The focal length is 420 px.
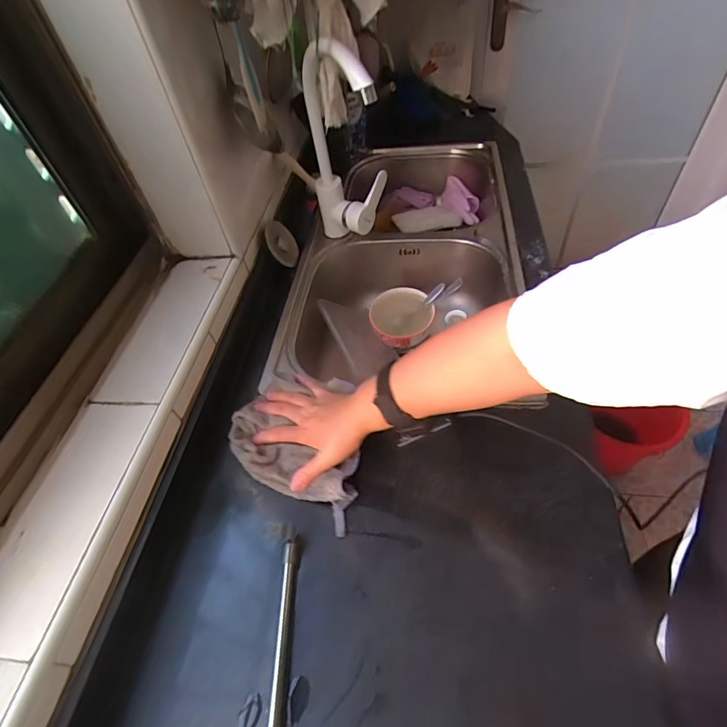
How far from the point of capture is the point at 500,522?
0.468m

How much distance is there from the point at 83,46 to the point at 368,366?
0.562 meters

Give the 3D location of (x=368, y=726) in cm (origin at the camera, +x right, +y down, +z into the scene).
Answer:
(0.5, 31.6, 36.6)

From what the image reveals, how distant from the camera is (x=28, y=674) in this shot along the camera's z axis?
342 mm

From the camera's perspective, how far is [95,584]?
1.341 ft

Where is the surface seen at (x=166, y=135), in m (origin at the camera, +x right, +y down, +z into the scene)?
(-0.255, -0.296, 0.554)

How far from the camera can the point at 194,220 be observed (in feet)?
2.134

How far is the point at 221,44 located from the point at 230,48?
0.012 m

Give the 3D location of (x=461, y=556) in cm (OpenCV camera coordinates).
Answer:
(10.4, 20.4, 44.4)

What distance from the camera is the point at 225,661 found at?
1.339 ft

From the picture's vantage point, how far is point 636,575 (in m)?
0.415

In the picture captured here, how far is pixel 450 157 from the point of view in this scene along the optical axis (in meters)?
1.121

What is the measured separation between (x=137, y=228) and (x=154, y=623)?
1.727 feet

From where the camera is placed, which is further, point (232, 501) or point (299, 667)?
point (232, 501)

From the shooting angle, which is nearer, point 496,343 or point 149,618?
point 496,343

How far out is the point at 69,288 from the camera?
23.67 inches

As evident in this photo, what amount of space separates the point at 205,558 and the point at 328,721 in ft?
0.653

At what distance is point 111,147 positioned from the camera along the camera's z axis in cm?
56.2

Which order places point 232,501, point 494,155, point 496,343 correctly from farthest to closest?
point 494,155 → point 232,501 → point 496,343

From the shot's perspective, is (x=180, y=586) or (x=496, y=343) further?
(x=180, y=586)

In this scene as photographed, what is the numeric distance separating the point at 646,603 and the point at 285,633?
34.8cm

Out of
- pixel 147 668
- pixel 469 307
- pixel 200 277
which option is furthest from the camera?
pixel 469 307

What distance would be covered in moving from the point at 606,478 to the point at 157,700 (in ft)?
1.631
